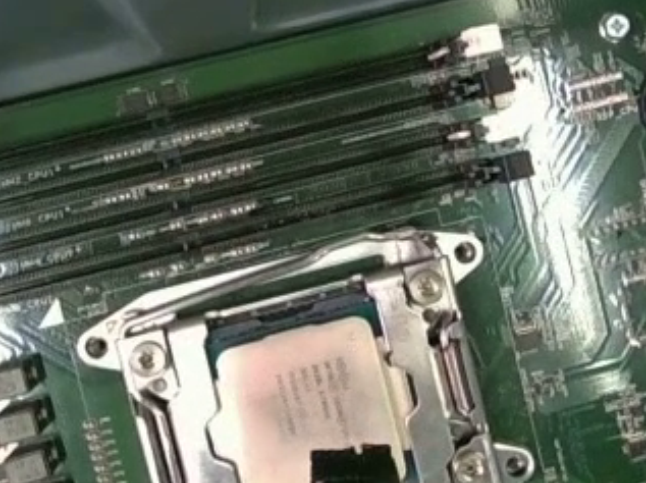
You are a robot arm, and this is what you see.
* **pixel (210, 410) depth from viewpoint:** 19.7 cm
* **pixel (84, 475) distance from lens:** 20.2 cm
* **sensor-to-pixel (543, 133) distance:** 20.5 cm
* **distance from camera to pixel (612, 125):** 20.7 cm
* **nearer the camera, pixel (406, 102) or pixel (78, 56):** pixel (78, 56)
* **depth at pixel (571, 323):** 21.0 cm
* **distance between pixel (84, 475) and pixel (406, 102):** 12.1 cm
